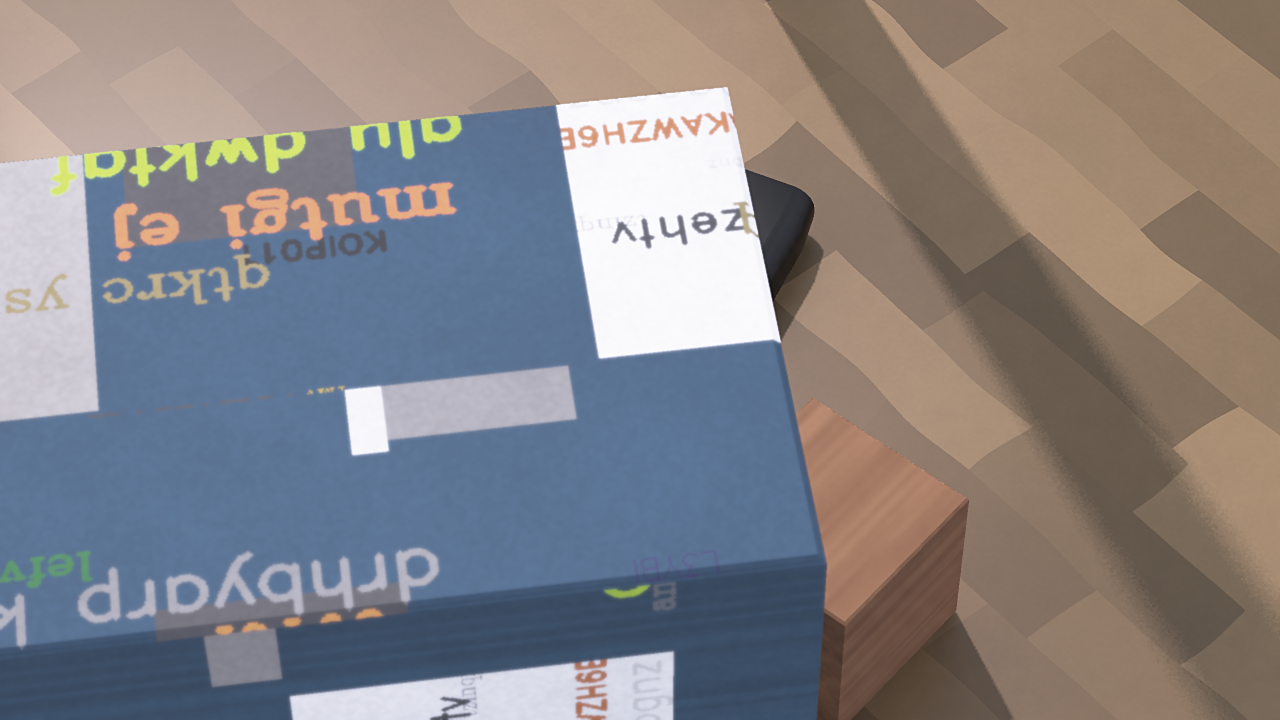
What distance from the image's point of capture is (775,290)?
1.882 ft

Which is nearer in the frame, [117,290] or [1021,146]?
[117,290]

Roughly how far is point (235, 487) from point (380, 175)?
0.042 metres

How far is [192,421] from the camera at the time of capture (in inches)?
14.49

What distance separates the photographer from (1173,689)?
53.4 cm

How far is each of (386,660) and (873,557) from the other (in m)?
0.164

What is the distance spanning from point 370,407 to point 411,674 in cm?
2.7

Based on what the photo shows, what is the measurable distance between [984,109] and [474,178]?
0.229 m

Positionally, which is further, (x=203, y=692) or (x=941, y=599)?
(x=941, y=599)

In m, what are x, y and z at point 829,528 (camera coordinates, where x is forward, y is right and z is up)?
(0.518, 0.026, -0.023)

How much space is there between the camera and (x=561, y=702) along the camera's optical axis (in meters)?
0.371

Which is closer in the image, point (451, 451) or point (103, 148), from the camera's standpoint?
point (451, 451)

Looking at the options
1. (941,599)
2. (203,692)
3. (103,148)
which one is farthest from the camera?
(103,148)

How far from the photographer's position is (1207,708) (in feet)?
1.747

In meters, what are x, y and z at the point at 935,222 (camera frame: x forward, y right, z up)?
(0.589, 0.047, 0.022)

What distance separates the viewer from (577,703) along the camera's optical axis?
0.371m

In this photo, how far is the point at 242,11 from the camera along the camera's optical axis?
618mm

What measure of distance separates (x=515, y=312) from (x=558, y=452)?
0.060ft

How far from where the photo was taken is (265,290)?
1.241ft

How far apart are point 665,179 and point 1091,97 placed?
231 millimetres

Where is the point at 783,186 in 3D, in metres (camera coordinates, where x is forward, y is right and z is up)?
(0.581, 0.022, 0.027)

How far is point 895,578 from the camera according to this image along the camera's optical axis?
51.4cm

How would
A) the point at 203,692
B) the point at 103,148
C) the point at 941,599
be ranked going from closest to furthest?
the point at 203,692 < the point at 941,599 < the point at 103,148
